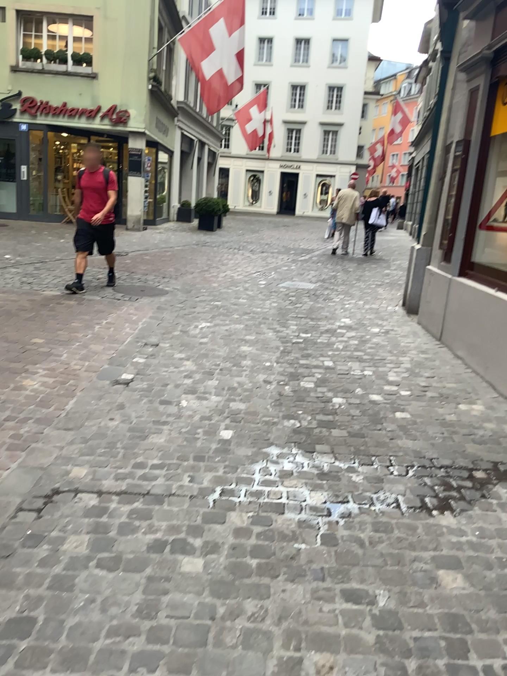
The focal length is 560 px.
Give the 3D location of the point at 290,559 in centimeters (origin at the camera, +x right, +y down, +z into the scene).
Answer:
(14, 86, 210)

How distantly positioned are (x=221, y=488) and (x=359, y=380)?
6.24 feet

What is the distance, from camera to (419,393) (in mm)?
4043

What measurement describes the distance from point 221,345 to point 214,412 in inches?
51.9

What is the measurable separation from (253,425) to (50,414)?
1.20 metres

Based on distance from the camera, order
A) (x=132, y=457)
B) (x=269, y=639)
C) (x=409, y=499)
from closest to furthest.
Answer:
(x=269, y=639) → (x=409, y=499) → (x=132, y=457)

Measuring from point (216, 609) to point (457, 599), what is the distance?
0.82 m

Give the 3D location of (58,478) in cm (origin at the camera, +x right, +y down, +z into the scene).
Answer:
(-90, 68, 260)

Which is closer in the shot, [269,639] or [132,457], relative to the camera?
[269,639]

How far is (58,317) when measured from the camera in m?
4.94

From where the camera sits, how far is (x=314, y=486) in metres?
2.65

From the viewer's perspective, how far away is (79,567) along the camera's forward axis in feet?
6.57

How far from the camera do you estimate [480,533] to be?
2.29 metres

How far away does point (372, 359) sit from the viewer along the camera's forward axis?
4652mm

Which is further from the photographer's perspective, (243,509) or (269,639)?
(243,509)

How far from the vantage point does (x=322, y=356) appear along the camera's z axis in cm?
462

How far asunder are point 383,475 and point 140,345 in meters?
2.46

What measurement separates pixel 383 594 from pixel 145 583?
0.82 meters

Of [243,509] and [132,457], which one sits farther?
[132,457]

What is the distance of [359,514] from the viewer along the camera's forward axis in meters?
2.43

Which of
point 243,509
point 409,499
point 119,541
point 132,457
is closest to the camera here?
point 119,541

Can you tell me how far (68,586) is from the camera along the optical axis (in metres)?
1.92

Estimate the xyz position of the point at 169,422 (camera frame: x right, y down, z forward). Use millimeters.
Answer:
(-488, 537, 3281)
